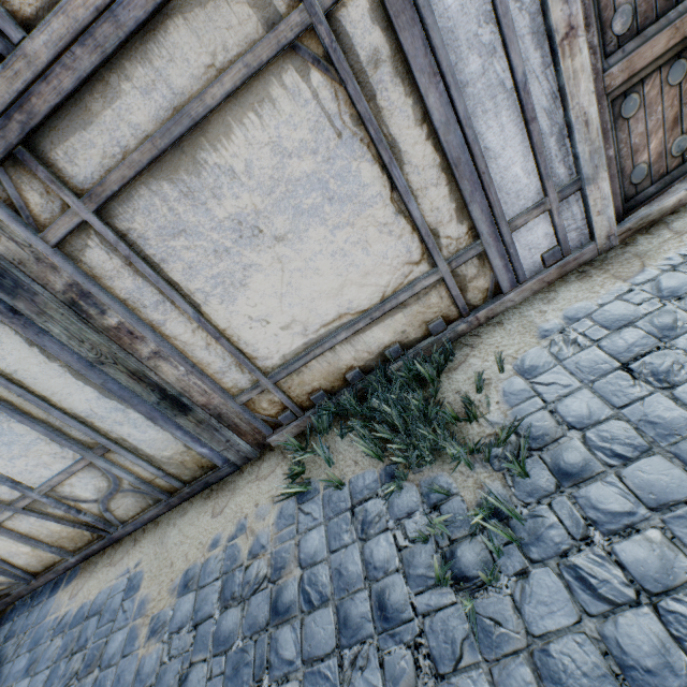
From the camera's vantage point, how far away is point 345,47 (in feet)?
6.39

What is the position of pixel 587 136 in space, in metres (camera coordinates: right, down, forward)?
(1.65, -1.40, 2.32)

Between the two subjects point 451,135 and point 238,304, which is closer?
point 451,135

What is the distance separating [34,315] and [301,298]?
6.14ft

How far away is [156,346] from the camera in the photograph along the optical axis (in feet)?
9.02

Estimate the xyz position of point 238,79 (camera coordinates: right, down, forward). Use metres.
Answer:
(-0.59, -1.48, 1.93)

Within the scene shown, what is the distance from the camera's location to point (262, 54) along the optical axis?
189cm

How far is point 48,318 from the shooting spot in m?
2.45

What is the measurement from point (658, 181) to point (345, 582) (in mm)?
3739

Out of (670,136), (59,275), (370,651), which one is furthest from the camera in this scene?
(670,136)

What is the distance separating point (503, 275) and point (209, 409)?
282 centimetres

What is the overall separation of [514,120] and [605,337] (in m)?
1.56

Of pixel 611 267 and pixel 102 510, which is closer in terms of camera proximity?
pixel 611 267

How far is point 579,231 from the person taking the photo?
275cm

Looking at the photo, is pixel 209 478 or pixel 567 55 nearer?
pixel 567 55

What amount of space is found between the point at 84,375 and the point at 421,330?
2779mm

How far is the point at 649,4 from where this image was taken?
210 centimetres

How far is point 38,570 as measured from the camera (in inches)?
157

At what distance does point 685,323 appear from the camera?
2.08 metres

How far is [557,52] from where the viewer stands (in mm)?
2047

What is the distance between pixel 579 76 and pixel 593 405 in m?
2.02

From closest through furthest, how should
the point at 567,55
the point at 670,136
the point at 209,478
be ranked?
1. the point at 567,55
2. the point at 670,136
3. the point at 209,478

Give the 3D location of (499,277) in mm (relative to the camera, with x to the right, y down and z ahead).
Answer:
(1285, -543, 2826)
